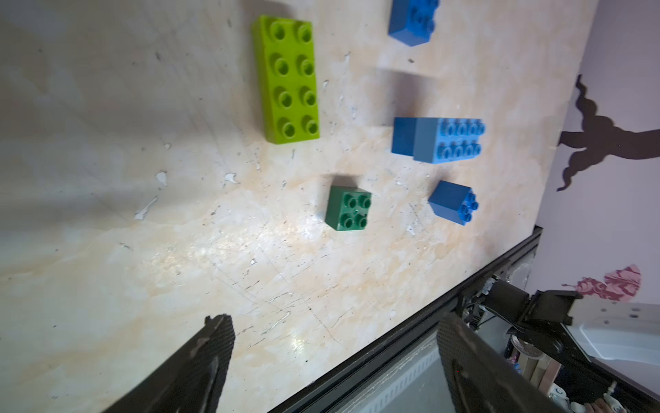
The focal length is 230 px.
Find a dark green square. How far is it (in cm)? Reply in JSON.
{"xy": [349, 202], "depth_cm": 18.7}
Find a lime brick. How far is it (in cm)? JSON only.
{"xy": [283, 36], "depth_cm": 12.7}
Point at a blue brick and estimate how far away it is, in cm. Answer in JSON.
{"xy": [452, 201], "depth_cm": 26.5}
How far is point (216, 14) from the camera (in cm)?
12.5
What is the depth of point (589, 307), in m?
0.318
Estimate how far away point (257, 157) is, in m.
0.156
